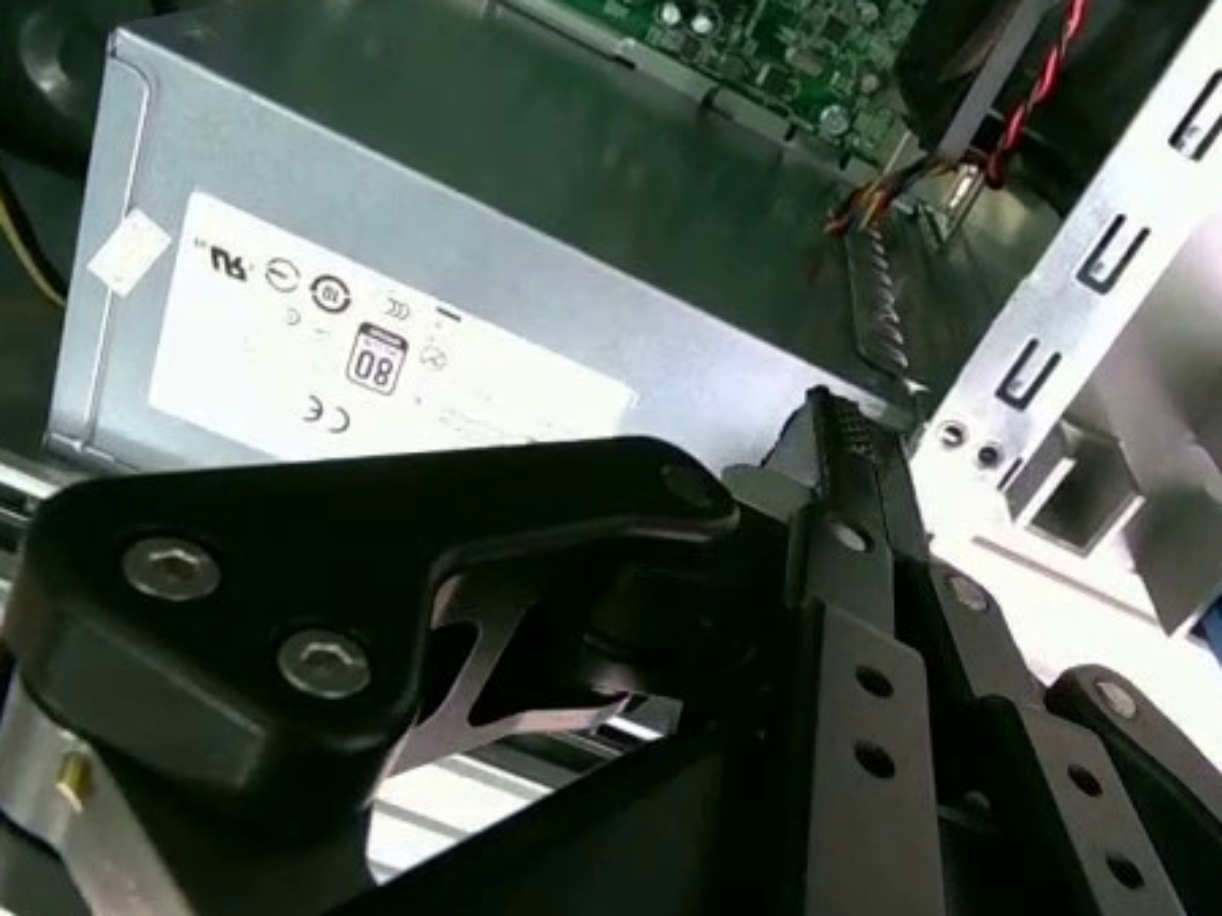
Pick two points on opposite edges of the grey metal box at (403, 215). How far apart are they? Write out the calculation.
True size ≈ 15.3 cm
Edge pixels: (84, 217), (821, 214)
Size in the image = √((821 − 84)² + (217 − 214)²) = 737 px
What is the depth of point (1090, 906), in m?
0.077
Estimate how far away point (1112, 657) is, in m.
0.411
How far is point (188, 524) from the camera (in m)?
0.079
